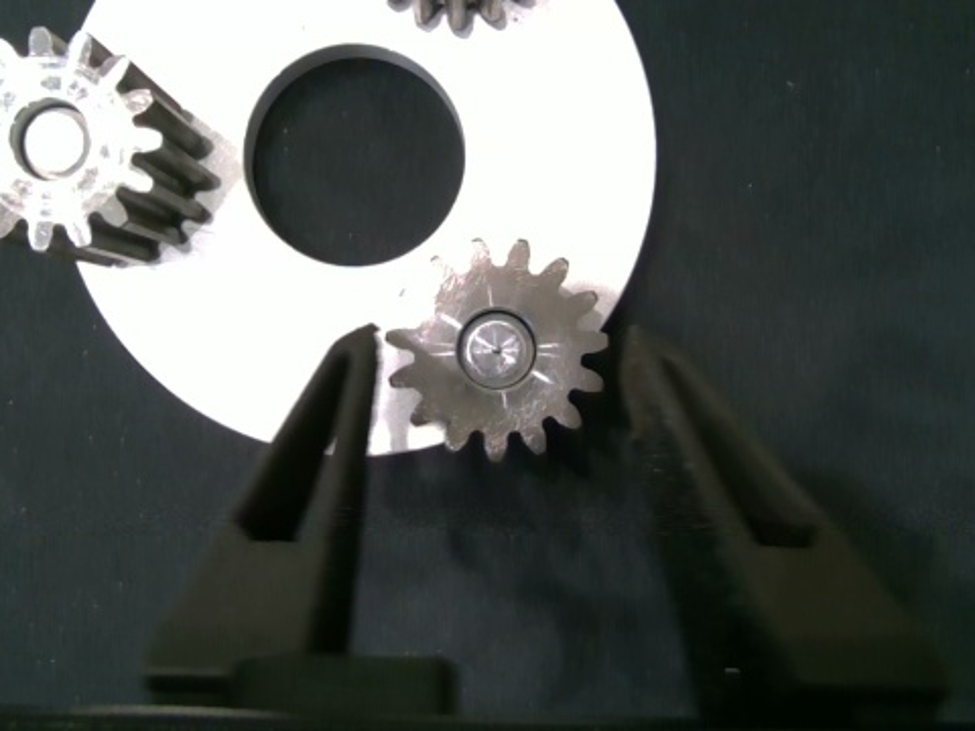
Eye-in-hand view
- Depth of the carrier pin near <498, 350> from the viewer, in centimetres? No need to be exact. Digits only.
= 13
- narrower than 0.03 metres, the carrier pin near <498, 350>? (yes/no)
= Yes.
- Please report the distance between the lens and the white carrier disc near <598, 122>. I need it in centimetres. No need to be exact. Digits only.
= 15
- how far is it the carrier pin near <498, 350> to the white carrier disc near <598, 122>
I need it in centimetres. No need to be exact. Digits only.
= 6
